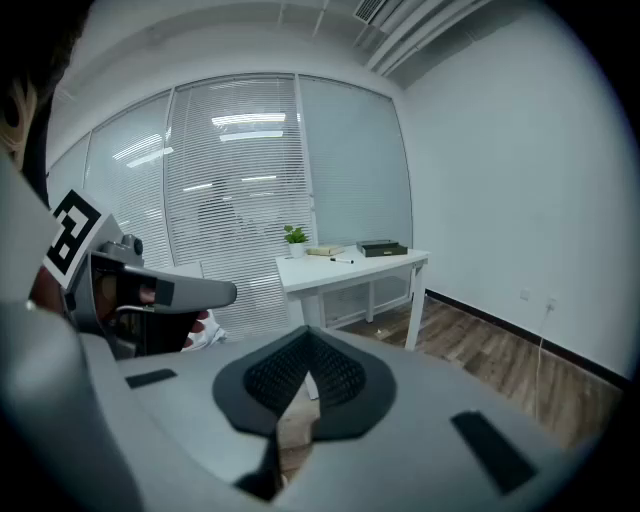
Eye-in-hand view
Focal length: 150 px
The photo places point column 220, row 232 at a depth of 92.9 cm.
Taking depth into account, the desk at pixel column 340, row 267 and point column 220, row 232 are 83.9 cm apart.
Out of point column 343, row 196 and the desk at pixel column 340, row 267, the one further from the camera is point column 343, row 196.
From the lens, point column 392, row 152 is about 124.9 cm away.
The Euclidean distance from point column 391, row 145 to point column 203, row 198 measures 173.1 cm.
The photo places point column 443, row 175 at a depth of 107.1 cm.
